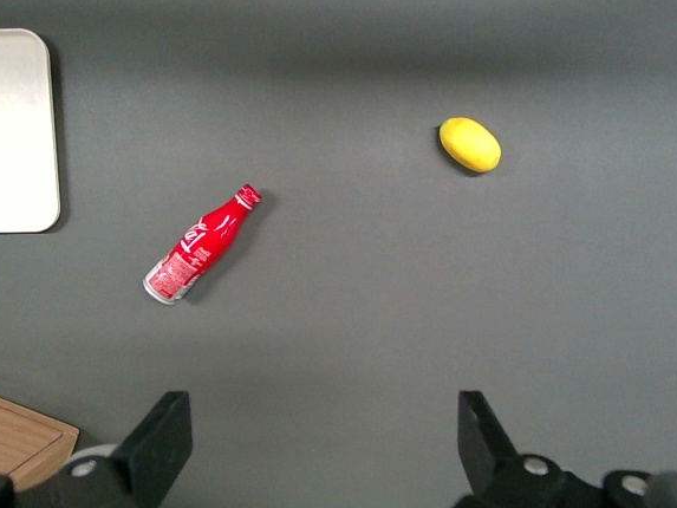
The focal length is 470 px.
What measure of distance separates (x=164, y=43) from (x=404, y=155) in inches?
12.57

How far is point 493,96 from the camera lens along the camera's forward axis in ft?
1.86

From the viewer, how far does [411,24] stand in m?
0.56

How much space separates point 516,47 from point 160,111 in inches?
17.37

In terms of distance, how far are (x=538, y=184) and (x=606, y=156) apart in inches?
3.58

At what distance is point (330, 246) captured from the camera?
595mm

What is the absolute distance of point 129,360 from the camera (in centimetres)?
62.0

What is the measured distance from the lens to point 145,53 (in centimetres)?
56.6

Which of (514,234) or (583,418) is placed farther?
(583,418)

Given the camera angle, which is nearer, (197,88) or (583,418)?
(197,88)

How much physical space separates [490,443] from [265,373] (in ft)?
1.76

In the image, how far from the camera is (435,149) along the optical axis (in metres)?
0.58

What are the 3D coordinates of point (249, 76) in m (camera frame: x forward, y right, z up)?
(0.567, -0.108, 0.217)

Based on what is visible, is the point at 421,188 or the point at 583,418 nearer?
the point at 421,188

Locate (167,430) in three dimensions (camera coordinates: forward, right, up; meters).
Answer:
(0.129, -0.046, -0.047)

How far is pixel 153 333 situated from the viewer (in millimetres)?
614

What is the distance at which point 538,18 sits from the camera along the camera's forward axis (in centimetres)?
55.6

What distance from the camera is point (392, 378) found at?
0.62m

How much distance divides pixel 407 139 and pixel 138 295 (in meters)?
0.39

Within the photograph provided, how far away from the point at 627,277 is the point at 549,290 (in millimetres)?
101

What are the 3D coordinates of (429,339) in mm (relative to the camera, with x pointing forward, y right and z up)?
(612, 119, -112)
